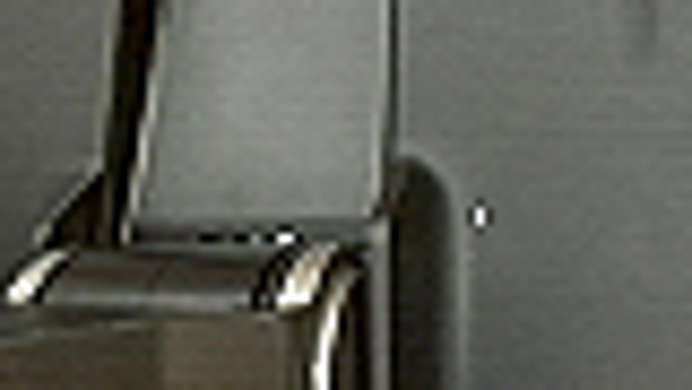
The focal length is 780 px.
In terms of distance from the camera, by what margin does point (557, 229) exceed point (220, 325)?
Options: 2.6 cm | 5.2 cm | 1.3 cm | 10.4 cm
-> 10.4 cm
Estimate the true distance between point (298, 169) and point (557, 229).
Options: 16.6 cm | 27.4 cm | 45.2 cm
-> 16.6 cm
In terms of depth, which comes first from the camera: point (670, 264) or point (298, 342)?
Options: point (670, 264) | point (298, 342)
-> point (298, 342)
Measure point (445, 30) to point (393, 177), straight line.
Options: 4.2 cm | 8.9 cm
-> 8.9 cm
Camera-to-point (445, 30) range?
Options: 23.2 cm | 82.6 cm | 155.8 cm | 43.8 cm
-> 43.8 cm
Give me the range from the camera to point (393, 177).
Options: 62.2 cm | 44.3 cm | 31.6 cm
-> 44.3 cm
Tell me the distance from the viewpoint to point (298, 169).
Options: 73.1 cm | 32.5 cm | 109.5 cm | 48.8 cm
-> 48.8 cm
